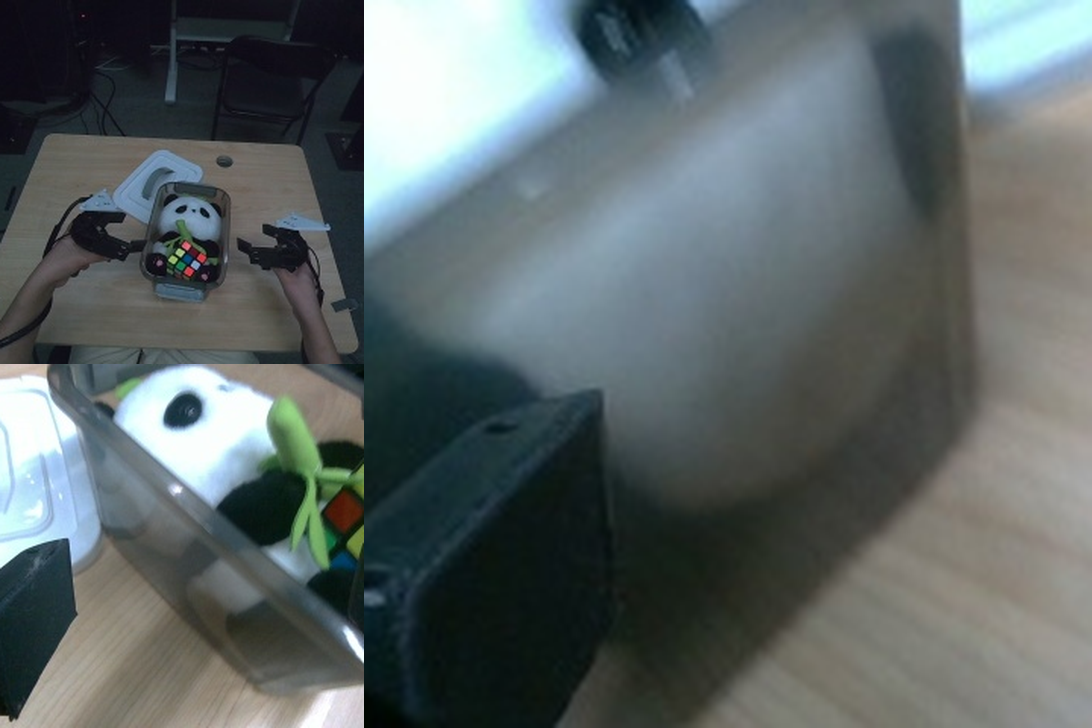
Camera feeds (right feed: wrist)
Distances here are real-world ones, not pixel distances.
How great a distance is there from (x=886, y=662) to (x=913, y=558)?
24 millimetres

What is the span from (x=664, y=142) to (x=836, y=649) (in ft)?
0.370

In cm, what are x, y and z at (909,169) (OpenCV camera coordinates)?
(3.2, -3.4, 17.2)

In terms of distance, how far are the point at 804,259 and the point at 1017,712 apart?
0.309 feet

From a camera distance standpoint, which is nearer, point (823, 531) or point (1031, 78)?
point (823, 531)

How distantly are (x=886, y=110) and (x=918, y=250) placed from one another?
0.032m

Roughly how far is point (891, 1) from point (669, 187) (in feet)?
0.151

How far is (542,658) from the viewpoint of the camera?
7.9cm

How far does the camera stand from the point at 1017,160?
29.0cm

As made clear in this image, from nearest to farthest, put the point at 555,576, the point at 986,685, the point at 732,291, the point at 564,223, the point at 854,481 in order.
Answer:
1. the point at 555,576
2. the point at 564,223
3. the point at 732,291
4. the point at 986,685
5. the point at 854,481

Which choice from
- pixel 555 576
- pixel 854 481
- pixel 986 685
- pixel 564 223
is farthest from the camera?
pixel 854 481

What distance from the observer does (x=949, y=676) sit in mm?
188

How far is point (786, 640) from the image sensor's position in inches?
8.14

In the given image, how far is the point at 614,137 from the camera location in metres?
0.135

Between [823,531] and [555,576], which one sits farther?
[823,531]

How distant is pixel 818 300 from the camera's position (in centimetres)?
17.2

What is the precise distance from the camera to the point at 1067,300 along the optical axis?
245 mm

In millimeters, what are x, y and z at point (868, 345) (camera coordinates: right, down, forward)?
(27, -3, 186)

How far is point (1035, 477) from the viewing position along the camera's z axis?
212mm

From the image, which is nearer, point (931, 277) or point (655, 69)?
point (655, 69)

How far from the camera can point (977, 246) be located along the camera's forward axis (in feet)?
0.885

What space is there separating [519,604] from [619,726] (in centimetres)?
12.9

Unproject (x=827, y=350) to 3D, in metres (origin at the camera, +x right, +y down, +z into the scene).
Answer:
(0.019, -0.002, 0.180)
